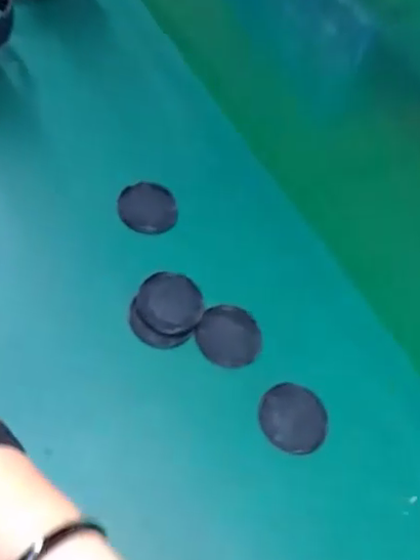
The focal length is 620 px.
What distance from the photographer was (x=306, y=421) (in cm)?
44.9

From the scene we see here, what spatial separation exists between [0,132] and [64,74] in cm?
8.7

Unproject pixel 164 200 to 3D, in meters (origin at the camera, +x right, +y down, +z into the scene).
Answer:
(-0.039, -0.068, 0.523)

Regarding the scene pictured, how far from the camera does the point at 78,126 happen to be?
1.749 feet

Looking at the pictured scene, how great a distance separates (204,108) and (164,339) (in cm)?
22.8

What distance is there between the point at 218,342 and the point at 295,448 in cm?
9.5

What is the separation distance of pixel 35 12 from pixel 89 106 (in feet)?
0.476

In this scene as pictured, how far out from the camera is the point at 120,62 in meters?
0.577

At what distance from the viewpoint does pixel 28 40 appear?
1.901ft

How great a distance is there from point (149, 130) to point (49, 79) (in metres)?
0.109

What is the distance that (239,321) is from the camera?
0.485 m

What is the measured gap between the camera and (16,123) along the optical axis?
53.2cm

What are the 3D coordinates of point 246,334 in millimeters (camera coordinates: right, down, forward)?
(27, 41, 481)

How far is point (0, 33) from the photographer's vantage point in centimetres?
53.9

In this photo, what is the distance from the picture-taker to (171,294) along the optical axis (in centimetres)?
47.5

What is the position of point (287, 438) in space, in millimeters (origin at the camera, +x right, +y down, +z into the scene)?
(54, 112, 444)

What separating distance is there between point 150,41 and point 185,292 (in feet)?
0.885

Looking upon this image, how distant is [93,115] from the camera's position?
21.25 inches
